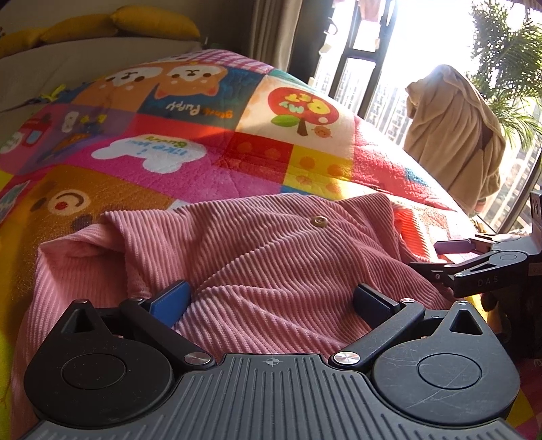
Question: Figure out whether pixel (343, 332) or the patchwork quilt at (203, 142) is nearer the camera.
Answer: pixel (343, 332)

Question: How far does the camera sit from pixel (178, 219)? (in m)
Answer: about 0.168 m

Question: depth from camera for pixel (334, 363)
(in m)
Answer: about 0.060 m

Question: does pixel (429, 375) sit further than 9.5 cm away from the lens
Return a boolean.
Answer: false

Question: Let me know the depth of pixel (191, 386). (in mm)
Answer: about 50 mm

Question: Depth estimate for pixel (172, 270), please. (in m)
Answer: about 0.148 m

